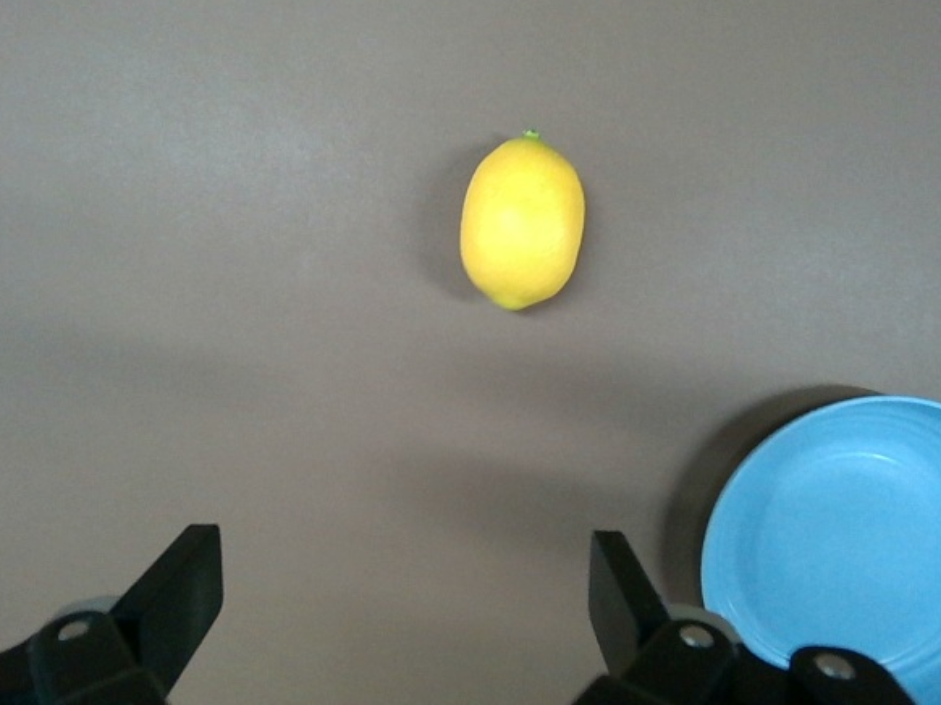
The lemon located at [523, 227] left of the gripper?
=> nope
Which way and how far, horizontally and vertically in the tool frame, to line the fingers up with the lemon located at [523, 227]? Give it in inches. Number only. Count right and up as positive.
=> (1.8, 3.8)
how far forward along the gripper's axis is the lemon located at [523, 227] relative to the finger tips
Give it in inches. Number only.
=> 5.6
